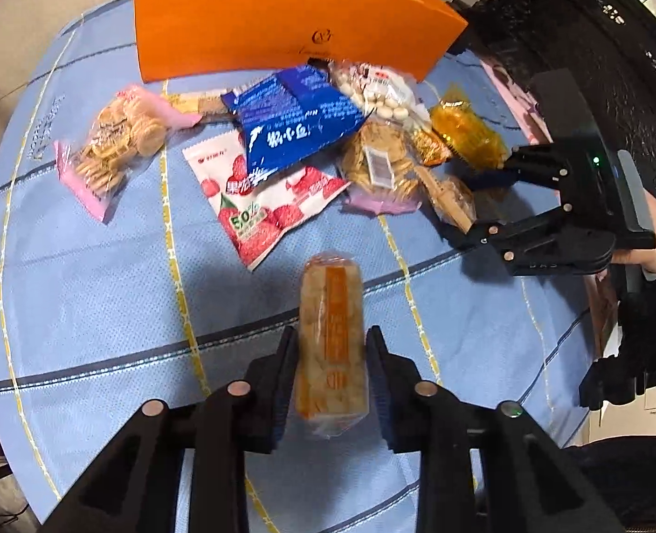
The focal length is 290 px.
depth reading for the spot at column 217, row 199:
6.8 inches
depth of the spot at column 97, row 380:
4.6 inches
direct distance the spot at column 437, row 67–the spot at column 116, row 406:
21.1 inches
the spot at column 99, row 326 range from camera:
5.0 inches
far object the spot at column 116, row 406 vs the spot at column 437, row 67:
the spot at column 437, row 67
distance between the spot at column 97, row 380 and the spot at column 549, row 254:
11.2 inches
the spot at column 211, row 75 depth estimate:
8.1 inches
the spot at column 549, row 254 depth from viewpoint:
5.5 inches
